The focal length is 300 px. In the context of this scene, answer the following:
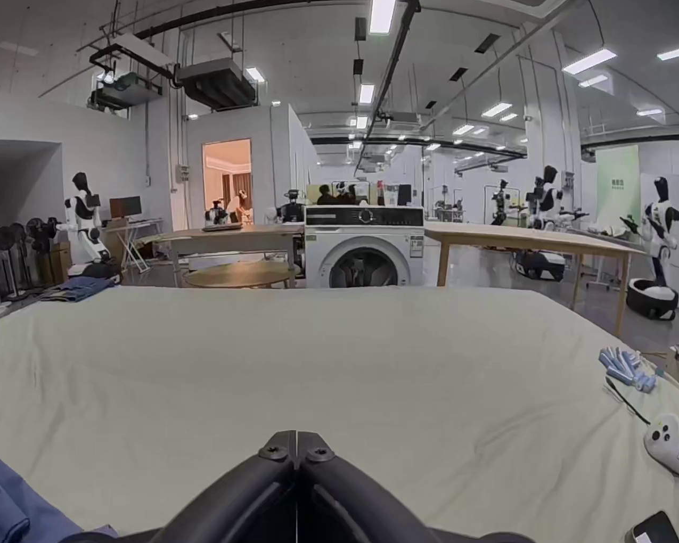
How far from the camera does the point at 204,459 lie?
27.7cm

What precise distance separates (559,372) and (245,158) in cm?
691.7

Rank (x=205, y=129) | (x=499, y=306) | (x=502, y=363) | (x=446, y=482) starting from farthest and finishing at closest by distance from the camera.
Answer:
(x=205, y=129) > (x=499, y=306) > (x=502, y=363) > (x=446, y=482)

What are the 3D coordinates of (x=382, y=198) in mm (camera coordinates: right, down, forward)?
(272, -451, 1848)

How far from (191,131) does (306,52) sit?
375.1cm

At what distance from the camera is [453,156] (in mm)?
7550

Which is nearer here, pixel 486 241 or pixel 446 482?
pixel 446 482

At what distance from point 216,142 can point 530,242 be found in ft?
20.64

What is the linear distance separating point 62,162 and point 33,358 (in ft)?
16.38

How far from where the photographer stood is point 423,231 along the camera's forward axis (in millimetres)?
1439

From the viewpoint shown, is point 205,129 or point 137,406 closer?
point 137,406

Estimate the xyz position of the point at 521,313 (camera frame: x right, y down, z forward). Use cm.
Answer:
(54.5, 11.0, 79.9)

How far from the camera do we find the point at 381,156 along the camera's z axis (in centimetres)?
782.3

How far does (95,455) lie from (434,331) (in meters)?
0.69

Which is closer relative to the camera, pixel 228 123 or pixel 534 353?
pixel 534 353

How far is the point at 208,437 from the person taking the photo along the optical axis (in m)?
0.31

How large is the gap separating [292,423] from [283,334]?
304 millimetres

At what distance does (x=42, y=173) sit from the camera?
125.60 inches

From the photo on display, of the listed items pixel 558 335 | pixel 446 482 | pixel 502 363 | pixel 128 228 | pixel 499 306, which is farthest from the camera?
pixel 128 228

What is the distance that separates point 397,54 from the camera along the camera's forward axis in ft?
14.71

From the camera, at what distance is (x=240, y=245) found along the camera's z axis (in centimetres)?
154.2

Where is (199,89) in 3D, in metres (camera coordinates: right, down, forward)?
(-2.384, -3.385, 4.486)

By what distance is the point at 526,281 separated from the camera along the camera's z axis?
3861 millimetres
